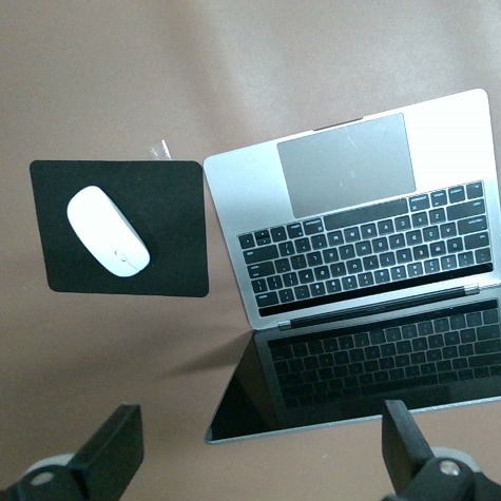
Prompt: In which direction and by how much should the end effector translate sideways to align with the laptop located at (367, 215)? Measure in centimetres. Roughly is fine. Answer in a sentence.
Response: Lining my fingers up with the laptop located at (367, 215) takes a sideways move of 9 centimetres right.

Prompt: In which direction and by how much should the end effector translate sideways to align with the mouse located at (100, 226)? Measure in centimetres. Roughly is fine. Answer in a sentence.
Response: Lining my fingers up with the mouse located at (100, 226) takes a sideways move of 20 centimetres left.

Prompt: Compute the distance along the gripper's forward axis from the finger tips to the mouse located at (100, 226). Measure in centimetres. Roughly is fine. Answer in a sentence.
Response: Along the tool axis, the mouse located at (100, 226) sits beyond the tool tip by 30 centimetres.

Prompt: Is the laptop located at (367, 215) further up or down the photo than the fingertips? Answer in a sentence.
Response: In the photo, the laptop located at (367, 215) appears further up.

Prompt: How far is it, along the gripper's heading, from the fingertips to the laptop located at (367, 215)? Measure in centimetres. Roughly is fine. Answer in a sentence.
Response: The approach-axis offset between the TCP and the laptop located at (367, 215) is 29 centimetres.

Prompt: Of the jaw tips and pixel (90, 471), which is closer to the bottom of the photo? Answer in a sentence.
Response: Pixel (90, 471) is nearer the bottom of the photo than the jaw tips.

